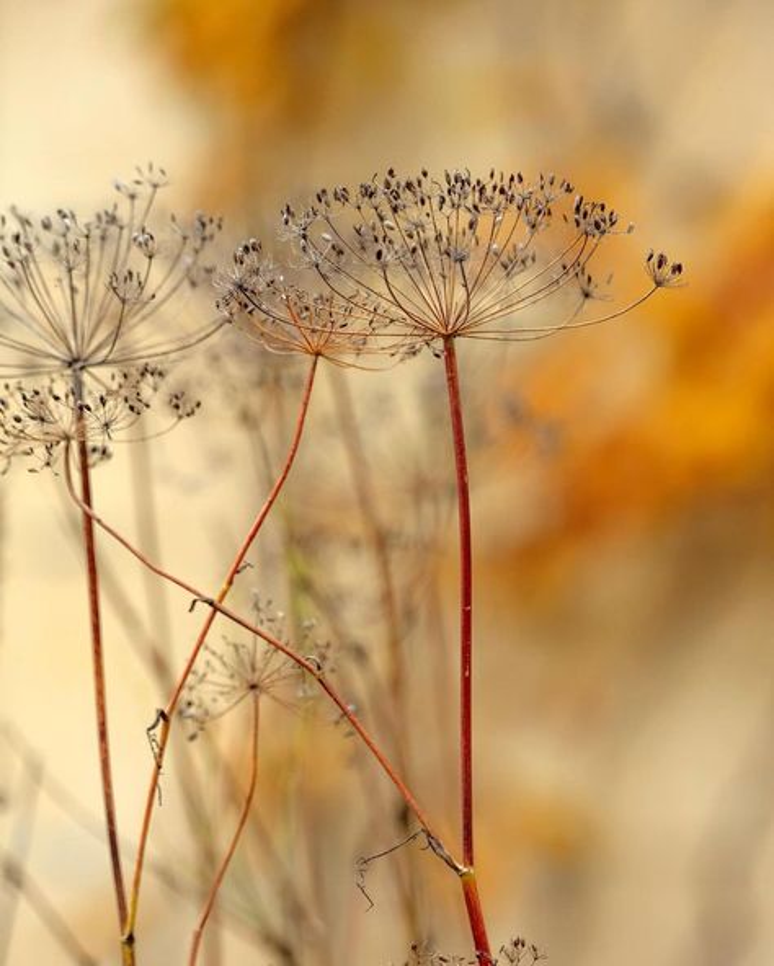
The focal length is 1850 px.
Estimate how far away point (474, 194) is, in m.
0.594
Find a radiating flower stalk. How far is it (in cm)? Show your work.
Position in the image: (446, 301)
Edge pixels: (459, 177), (479, 960)
Apparent size = √((479 - 459)² + (960 - 177)²) = 783 px
Actual size ≈ 26.0 cm
Depth = focal length · actual size / apparent size = 1850 · 26.0 / 783 = 61.4 cm
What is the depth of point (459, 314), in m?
0.598
